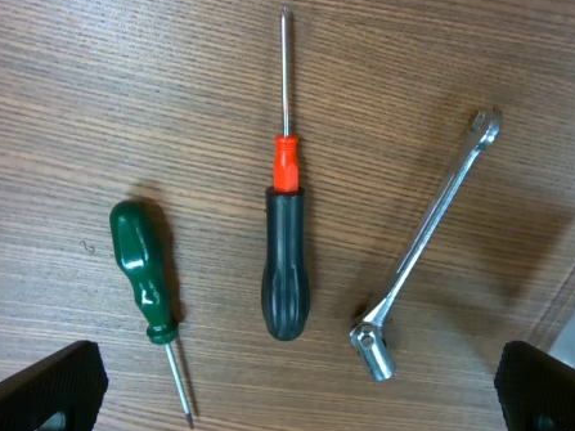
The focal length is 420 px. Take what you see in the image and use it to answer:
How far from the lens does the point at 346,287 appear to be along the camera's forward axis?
8.35 inches

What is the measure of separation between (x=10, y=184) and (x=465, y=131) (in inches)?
8.20

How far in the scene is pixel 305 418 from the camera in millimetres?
243

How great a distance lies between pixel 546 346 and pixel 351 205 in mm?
139

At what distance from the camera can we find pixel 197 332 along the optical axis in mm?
222

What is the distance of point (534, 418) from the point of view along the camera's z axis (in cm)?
8.1

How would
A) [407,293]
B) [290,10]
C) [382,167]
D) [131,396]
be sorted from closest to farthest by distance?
[290,10] → [382,167] → [407,293] → [131,396]

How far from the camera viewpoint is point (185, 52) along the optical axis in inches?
6.87

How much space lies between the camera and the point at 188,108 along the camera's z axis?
182 mm

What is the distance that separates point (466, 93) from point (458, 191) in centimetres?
4.5

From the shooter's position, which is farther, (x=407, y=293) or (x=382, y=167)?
(x=407, y=293)

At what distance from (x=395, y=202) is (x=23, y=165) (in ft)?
0.56

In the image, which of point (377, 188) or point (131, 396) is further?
point (131, 396)

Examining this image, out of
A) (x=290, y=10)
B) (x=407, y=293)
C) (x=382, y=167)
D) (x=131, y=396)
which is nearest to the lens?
(x=290, y=10)

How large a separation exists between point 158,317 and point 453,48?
180 millimetres

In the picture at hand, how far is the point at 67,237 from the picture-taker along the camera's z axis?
20.4cm

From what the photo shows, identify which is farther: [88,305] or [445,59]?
[88,305]

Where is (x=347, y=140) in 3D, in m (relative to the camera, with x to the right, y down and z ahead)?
(0.027, -0.033, 0.186)

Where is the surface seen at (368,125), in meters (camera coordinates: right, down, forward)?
(0.036, -0.040, 0.184)

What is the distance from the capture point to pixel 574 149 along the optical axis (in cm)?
18.6

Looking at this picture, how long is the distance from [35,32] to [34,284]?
0.391 ft

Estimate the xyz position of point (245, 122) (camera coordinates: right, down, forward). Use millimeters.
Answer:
(-18, -41, 184)

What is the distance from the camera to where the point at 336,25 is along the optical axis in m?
0.17
